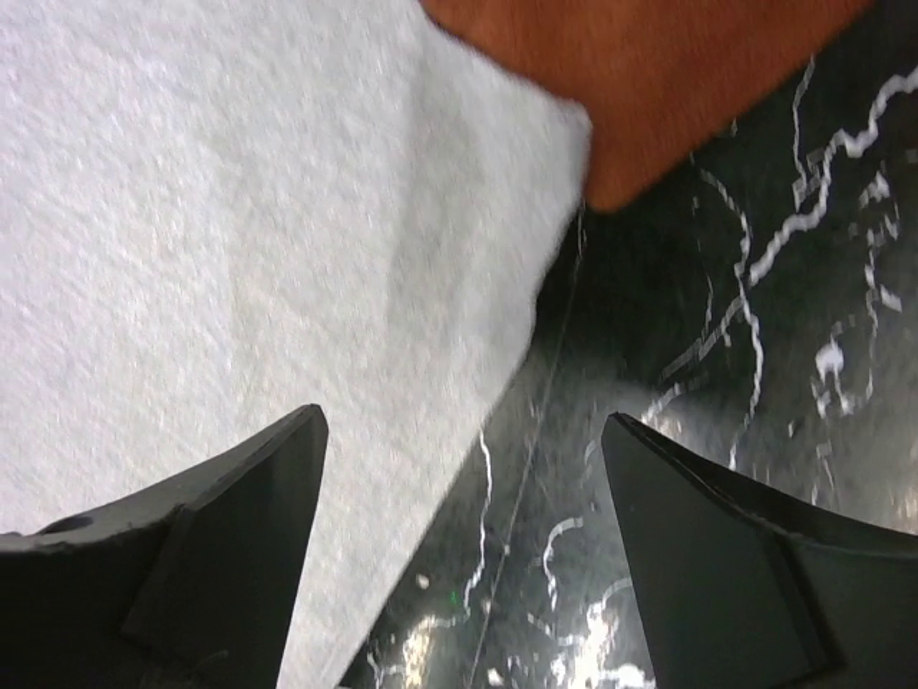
What lateral offset separates the fabric at (661, 72) from the gripper's fingertips (inches)? Answer in JSON. Use signs: + is right.
=> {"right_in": 1.7}
pointing line of jaws within 1.5 inches of the cloth at (276, 207)
Answer in JSON.
=> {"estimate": false}
What's the along-axis gap between the gripper tips and the fabric at (661, 72) (inches)? Answer in JSON.
=> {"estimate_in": 1.6}
